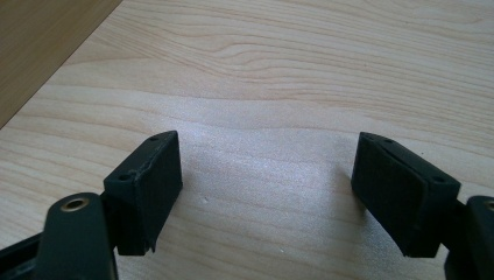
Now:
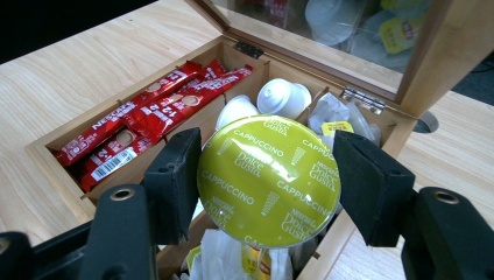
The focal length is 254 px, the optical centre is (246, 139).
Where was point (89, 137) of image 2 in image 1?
out of view
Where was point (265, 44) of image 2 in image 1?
out of view
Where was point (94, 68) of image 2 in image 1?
out of view
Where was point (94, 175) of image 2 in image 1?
out of view
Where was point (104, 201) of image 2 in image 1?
on the gripper
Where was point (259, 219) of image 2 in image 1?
moved
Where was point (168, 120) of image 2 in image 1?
out of view
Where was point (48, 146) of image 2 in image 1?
out of view
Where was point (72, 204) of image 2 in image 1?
out of view
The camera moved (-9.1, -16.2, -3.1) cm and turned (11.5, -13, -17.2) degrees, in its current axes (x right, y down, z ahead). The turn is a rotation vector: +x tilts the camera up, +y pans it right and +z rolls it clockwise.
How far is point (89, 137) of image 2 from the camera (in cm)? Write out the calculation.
Same point in image 1: out of view, so can't triangulate
Depth ≈ 20.7 cm
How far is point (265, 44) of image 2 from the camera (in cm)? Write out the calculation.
Same point in image 1: out of view, so can't triangulate
Depth ≈ 26.5 cm
